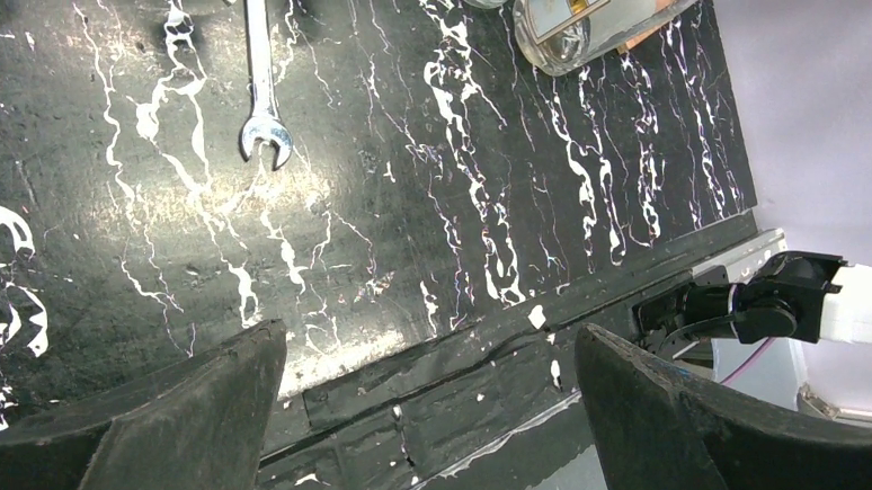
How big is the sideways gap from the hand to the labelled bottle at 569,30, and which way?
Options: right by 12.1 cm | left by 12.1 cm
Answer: right by 12.1 cm
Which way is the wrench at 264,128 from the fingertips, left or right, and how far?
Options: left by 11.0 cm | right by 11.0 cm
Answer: left by 11.0 cm
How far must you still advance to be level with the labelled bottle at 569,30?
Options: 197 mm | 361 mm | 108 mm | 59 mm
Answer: 361 mm
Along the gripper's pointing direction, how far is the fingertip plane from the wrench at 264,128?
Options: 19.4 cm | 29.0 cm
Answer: 19.4 cm
